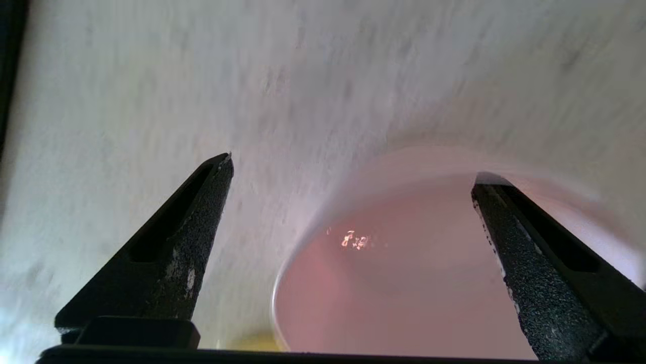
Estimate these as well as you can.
1. Distance of the spot at (88, 131) from the lens? (Unit: cm) Round it.
14cm.
2. Guess how far the spot at (316, 154) is from the lens. (Unit: cm) Round it.
14cm.
3. Please compare the spot at (269, 165) and the spot at (241, 319) and say which is nearer to the camera.
The spot at (269, 165).
4. What's the z-distance of the spot at (221, 276) from the camera? (Unit: cm) Round it.
18cm.
5. Find the real distance, not the image one, between the spot at (88, 131) and the spot at (455, 237). (Unit: cm) Round it.
17cm.
6. Now find how far the spot at (316, 154) is from the spot at (221, 276). (Unit: cm) Round it.
9cm.
7. Determine the distance from the spot at (241, 319) to the spot at (206, 139). (Unit: cm) Round it.
11cm.
8. The spot at (206, 139) or the spot at (455, 237), which one's closer?
The spot at (206, 139).
